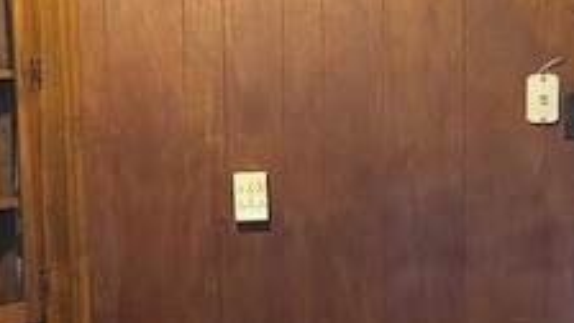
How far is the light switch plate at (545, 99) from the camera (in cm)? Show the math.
Endpoints: (542, 71), (542, 126)
True size ≈ 13.1 cm
Size in the image = 126 - 71 = 55 px
Focal length ≈ 1150 px
Depth = focal length · true size / size in the image = 1150 · 13.1 / 55 = 273.9 cm
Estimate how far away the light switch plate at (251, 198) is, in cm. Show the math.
Endpoints: (251, 170), (251, 226)
True size ≈ 13.7 cm
Size in the image = 226 - 170 = 56 px
Depth = focal length · true size / size in the image = 1150 · 13.7 / 56 = 281.3 cm
